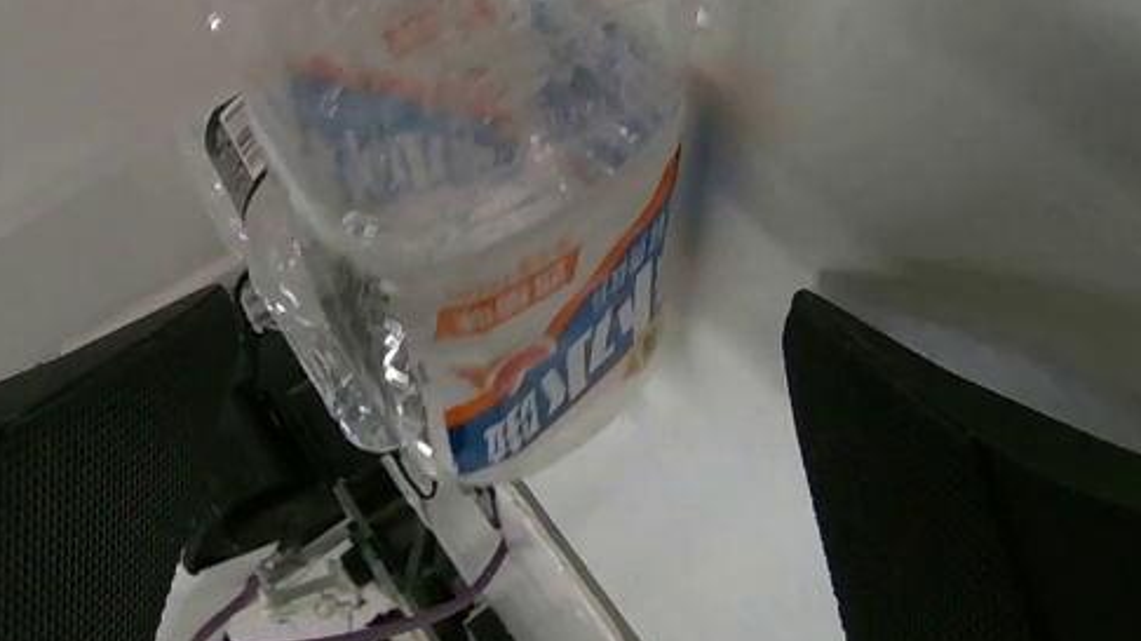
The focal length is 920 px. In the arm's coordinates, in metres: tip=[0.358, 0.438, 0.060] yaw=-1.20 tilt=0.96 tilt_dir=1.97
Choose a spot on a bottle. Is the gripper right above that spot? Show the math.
Bottle: pixel (494, 88)
Where the gripper would land: (524, 289)
Error right in the picture ≈ -0.010 m
Error up in the picture ≈ 0.036 m
Picture right, in the arm's axes = (cos(yaw), sin(yaw)) = (cos(-1.20), sin(-1.20)) = (0.362, -0.932)
Picture up, in the arm's axes = (-sin(yaw), cos(yaw)) = (0.932, 0.362)
Move = error right × picture right + error up × picture up = -0.010 × (0.362, -0.932) + 0.036 × (0.932, 0.362) = (0.030, 0.022) m
New position = tip + move = (0.358, 0.438) + (0.030, 0.022) = (0.388, 0.460) m
Length of the move = √(0.030² + 0.022²) = 0.037 m
Lined up (within 0.02 m)? 0.037 ≥ 0.02, so no
